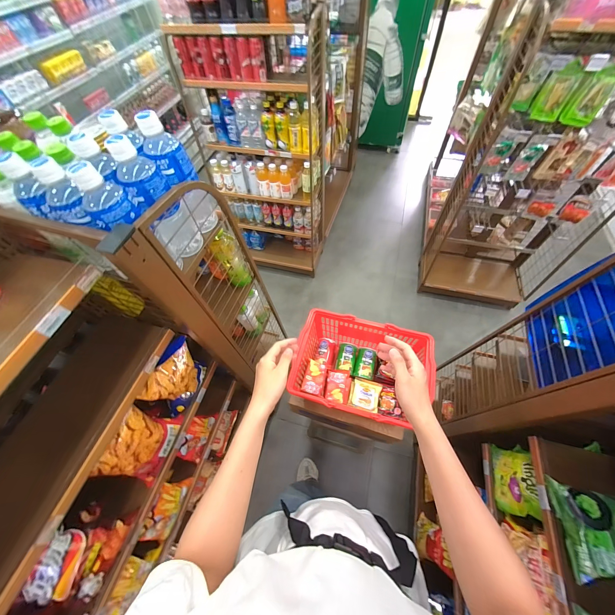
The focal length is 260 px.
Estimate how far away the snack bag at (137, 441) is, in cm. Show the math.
Opposite edges: (92, 476), (182, 416)
Real size ≈ 25.6 cm
Size in the image = sqrt((182 - 92)^2 + (476 - 416)^2) = 108 px
Depth = focal length * real size / size in the image = 260 * 25.6 / 108 = 61.6 cm
